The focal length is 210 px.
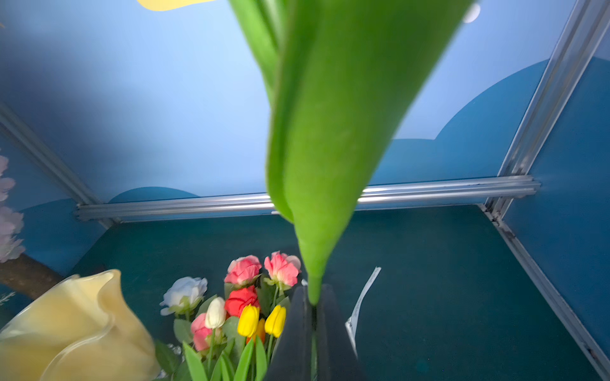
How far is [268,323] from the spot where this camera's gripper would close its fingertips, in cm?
36.4

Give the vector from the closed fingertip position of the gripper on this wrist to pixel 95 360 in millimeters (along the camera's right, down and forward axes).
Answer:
(-251, 150, 160)

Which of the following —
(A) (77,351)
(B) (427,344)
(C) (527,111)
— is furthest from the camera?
(C) (527,111)

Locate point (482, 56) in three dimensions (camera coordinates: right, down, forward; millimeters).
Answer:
(303, -198, 364)

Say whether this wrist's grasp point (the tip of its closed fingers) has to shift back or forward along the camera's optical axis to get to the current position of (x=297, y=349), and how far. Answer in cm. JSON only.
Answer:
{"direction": "back", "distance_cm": 3.2}

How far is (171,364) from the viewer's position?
372 mm

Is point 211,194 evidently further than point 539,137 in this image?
Yes

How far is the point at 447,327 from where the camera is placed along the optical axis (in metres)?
0.383

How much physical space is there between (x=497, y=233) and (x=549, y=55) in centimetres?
34.6

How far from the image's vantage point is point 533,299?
0.392m

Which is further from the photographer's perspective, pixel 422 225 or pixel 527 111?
pixel 422 225

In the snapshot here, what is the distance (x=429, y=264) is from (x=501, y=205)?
253 mm

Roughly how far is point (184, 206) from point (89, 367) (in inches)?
16.64

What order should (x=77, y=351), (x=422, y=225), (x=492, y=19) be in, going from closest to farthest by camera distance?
(x=77, y=351), (x=492, y=19), (x=422, y=225)

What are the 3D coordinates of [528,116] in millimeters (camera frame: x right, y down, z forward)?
(439, -115, 418)

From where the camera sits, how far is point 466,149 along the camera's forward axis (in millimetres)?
480

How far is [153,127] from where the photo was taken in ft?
1.729

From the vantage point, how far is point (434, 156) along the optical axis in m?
0.499

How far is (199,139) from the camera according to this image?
0.539m

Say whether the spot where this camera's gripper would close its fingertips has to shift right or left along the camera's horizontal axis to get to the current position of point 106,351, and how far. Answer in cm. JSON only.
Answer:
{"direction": "left", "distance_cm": 24.6}

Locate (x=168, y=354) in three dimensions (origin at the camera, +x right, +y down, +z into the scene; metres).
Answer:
(-0.238, 0.284, 0.372)

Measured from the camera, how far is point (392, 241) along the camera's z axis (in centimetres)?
52.5

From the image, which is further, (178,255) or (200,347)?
(178,255)

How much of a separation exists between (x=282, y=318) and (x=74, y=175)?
723 millimetres

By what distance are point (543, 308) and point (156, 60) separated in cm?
84.4

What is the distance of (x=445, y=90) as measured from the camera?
40.8cm

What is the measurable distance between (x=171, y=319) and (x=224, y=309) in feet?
0.542
